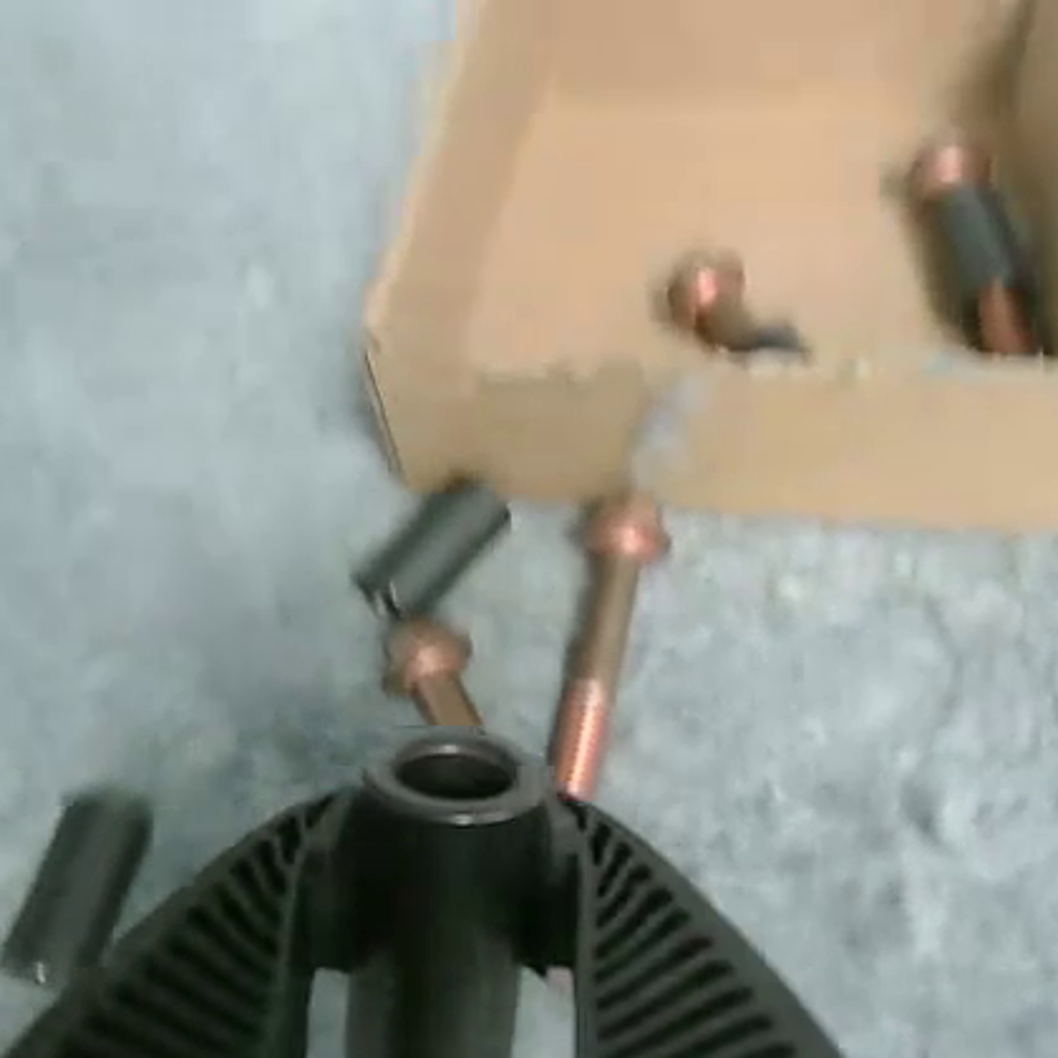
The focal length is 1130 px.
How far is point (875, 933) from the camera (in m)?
0.205
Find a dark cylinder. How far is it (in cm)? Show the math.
Location: (444, 832)
Opposite edges: (358, 918), (525, 918)
Apparent size = 525 - 358 = 167 px
Actual size ≈ 1.7 cm
Distance from the camera = focal length · actual size / apparent size = 1130 · 1.7 / 167 = 11.5 cm
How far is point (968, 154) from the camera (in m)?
0.286
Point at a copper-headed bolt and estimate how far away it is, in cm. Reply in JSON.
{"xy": [623, 540], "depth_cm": 24.3}
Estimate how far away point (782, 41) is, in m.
0.317
